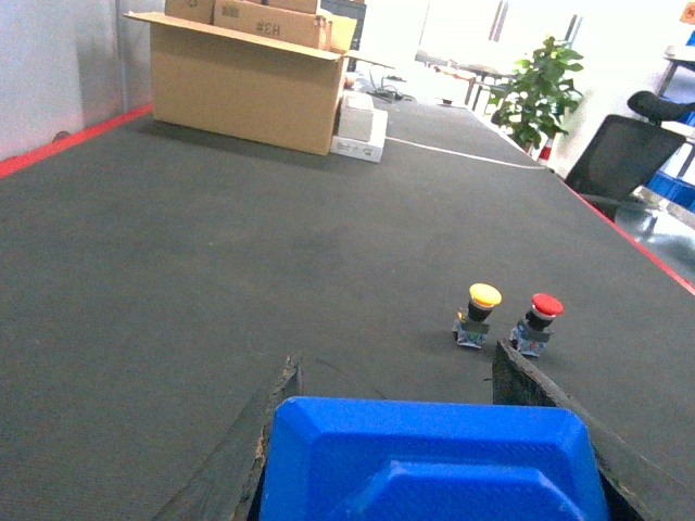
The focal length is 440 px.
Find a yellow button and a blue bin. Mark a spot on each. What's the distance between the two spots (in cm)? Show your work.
Yellow button: pixel (483, 293), depth: about 52.6 cm
Blue bin: pixel (365, 460), depth: about 5.9 cm
Offset in the image plane: about 15.0 cm
Depth offset = 52.6 - 5.9 = 46.7 cm
Straight-line distance = sqrt(offset in the image plane^2 + depth offset^2) = sqrt(15.0^2 + 46.7^2) = 49.0 cm
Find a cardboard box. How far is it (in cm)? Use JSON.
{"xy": [247, 16], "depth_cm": 101.7}
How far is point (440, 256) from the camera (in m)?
0.779
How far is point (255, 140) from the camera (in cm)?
112.6
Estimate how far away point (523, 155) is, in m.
1.671
